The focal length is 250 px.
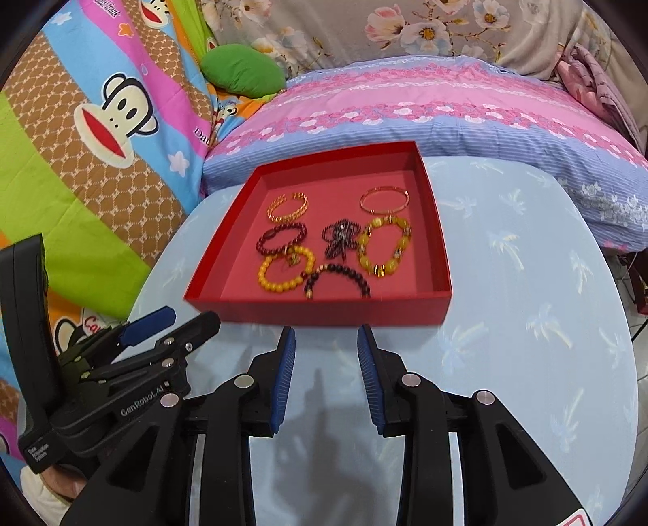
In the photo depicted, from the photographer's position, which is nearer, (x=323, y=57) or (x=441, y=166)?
(x=441, y=166)

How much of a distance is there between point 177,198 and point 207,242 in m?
0.159

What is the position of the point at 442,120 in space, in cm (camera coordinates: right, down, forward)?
(19.9, -25.9, 33.7)

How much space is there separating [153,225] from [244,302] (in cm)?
31.7

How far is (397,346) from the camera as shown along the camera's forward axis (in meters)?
0.189

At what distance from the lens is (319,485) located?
0.447ft

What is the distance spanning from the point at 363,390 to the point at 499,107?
595 mm

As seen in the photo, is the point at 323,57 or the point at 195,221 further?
the point at 323,57

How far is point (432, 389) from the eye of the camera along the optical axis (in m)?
0.070

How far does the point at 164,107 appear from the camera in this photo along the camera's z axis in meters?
0.390

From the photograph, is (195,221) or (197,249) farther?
(195,221)

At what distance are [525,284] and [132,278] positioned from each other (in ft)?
1.767

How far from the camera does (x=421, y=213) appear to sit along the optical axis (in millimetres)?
264

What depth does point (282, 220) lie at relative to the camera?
32.1 cm

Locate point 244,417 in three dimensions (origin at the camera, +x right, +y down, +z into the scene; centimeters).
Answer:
(-2.5, 4.4, 6.5)

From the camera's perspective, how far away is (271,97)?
72.8 cm

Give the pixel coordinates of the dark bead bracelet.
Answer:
(338,277)

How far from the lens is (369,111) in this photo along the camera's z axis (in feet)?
1.409
